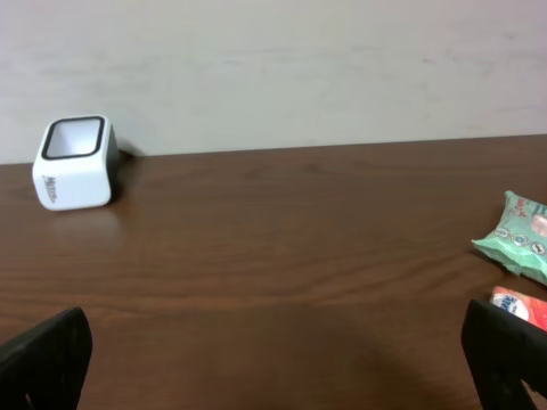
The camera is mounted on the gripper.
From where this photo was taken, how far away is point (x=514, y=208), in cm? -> 37.9
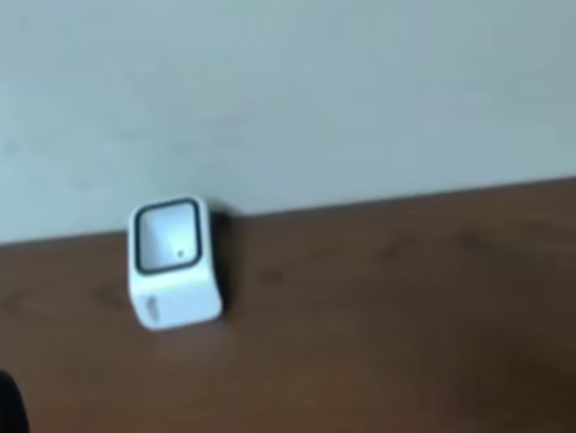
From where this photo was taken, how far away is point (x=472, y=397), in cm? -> 60.6
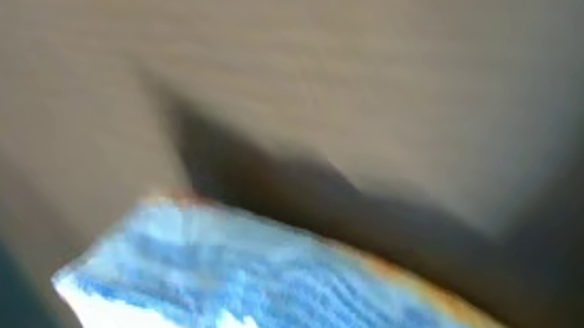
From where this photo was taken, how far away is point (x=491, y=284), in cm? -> 7.4
